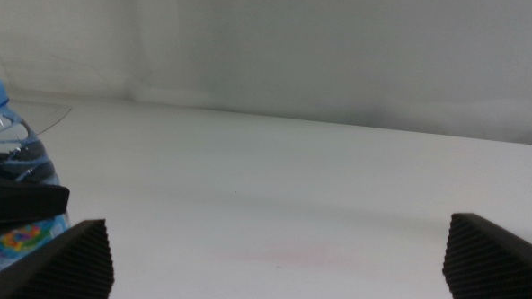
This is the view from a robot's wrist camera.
(1) Would moving the gripper 4 inches in its pointing direction leave it still before the bottle at <3, 146>?
A) No
B) Yes
Solution: B
(2) How far sideways must you move the gripper to be aligned with the bottle at <3, 146>?
A) right: 7.1 inches
B) left: 7.1 inches
Solution: B
